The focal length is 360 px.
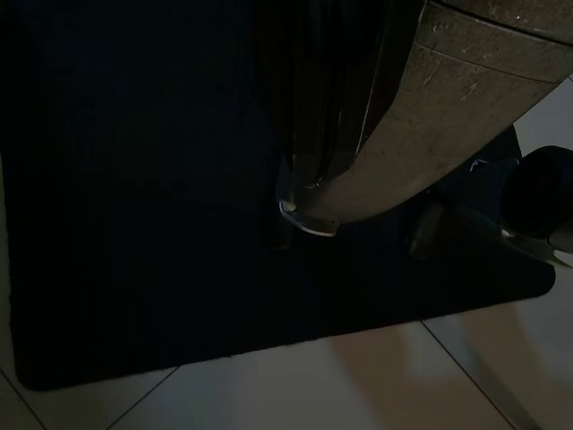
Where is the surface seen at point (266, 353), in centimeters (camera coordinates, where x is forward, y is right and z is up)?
(61.1, -3.7, -23.2)

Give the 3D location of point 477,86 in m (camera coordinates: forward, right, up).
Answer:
(0.105, 0.057, 0.040)

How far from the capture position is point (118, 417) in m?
0.585

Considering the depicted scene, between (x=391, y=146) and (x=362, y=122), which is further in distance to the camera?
(x=391, y=146)

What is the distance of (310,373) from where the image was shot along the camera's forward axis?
1.999ft

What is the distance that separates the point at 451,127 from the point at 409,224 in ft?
1.852

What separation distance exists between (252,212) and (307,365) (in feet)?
0.931

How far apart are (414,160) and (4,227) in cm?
74.1

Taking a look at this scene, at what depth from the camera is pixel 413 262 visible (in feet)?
2.107

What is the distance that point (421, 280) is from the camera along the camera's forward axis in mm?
639

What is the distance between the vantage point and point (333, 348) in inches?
24.31

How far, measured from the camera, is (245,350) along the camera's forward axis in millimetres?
612

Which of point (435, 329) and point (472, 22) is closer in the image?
point (472, 22)

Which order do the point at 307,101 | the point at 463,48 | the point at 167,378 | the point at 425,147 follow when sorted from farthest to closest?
the point at 167,378, the point at 425,147, the point at 463,48, the point at 307,101

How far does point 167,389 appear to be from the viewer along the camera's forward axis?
59.5 centimetres

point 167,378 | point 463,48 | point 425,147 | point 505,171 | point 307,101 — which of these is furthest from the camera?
point 167,378

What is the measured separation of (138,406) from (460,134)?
658 millimetres

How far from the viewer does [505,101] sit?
110 millimetres

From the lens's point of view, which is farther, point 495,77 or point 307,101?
point 495,77

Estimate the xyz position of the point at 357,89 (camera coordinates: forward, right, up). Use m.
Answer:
(0.067, 0.013, 0.025)

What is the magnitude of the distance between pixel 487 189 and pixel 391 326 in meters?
0.295

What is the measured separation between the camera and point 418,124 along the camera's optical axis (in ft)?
0.396
